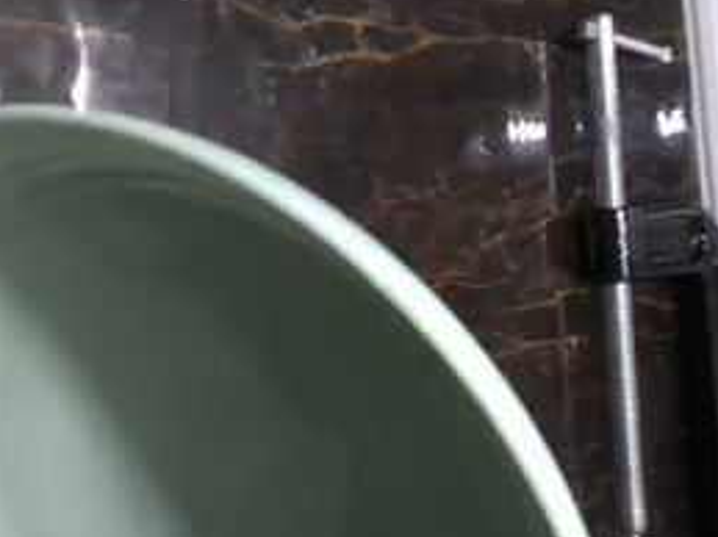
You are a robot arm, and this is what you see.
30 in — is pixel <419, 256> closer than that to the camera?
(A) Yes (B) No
A
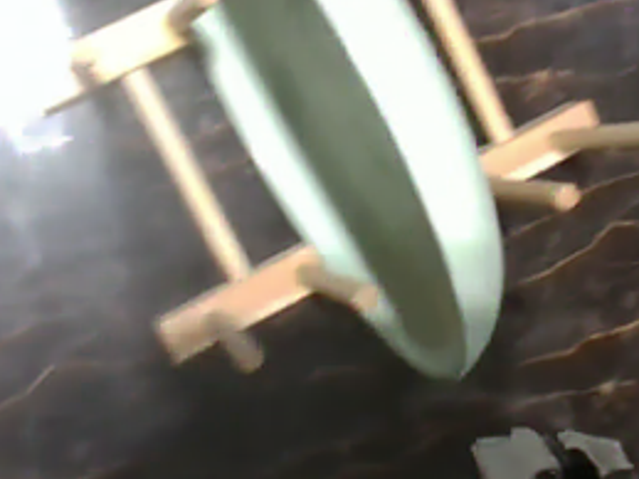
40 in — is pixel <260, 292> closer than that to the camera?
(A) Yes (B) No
A
